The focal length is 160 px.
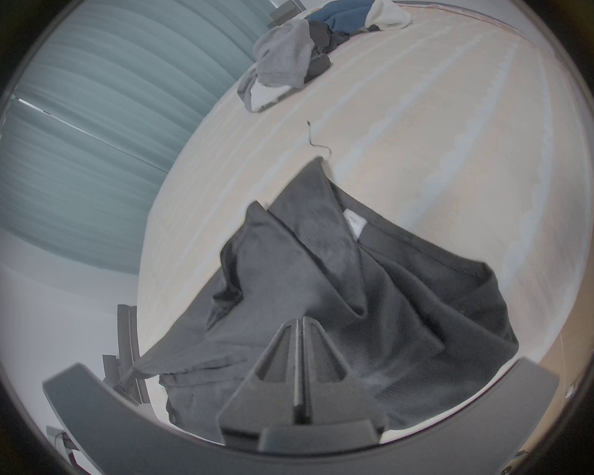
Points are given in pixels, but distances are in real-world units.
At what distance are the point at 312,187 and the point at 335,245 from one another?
60mm

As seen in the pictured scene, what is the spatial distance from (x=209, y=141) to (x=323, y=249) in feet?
1.922

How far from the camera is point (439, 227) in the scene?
0.086 metres

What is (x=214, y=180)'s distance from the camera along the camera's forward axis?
0.998 feet

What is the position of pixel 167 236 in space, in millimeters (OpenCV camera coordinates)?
(-431, -5, 448)

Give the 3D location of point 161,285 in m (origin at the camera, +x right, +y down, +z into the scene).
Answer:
(-0.410, 0.144, 0.385)

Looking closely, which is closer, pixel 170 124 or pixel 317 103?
pixel 317 103

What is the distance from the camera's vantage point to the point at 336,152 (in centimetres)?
15.1

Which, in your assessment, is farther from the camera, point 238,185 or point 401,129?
point 238,185

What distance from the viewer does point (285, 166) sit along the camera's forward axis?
18.6 centimetres

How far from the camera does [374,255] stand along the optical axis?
104 millimetres

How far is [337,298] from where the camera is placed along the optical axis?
0.096 meters

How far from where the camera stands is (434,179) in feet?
0.307

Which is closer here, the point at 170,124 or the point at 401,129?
the point at 401,129

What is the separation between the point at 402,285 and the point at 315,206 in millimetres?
92

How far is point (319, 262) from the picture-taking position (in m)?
0.117

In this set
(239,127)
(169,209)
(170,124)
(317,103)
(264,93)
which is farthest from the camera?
(170,124)

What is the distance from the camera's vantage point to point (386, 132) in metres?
0.125

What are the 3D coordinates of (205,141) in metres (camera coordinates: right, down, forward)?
(-0.350, -0.368, 0.508)

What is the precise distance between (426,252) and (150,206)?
2.013 meters

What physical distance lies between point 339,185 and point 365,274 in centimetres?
8.2

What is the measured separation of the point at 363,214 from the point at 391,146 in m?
0.072

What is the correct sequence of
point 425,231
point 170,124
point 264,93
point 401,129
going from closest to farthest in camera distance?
point 425,231 < point 401,129 < point 264,93 < point 170,124
